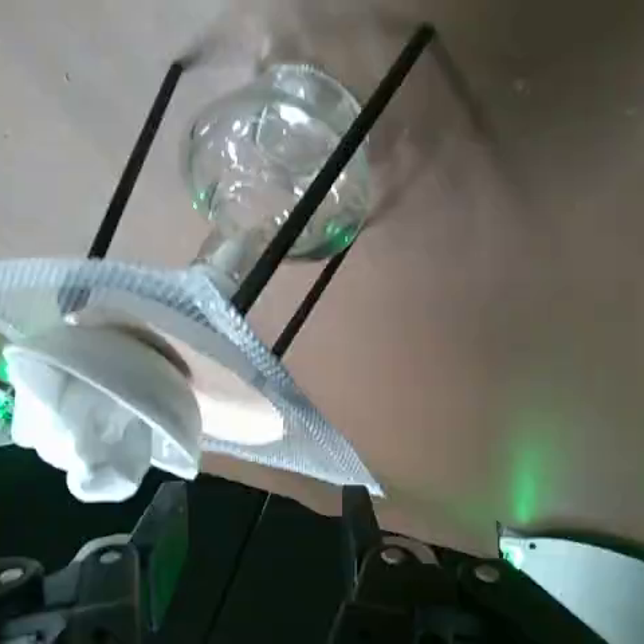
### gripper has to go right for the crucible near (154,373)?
No

